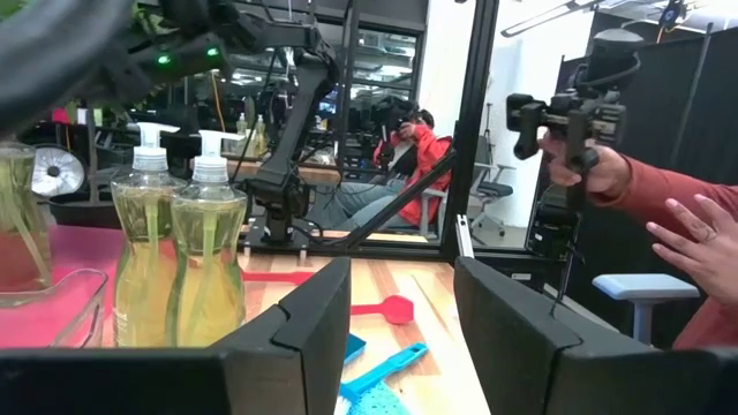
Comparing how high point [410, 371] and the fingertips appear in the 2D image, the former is lower.
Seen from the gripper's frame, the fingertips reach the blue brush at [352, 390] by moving 2.9 cm to the left, 21.9 cm down and 17.1 cm forward.
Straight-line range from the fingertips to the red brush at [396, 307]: 43.2 cm.
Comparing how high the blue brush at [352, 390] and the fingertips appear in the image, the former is lower.
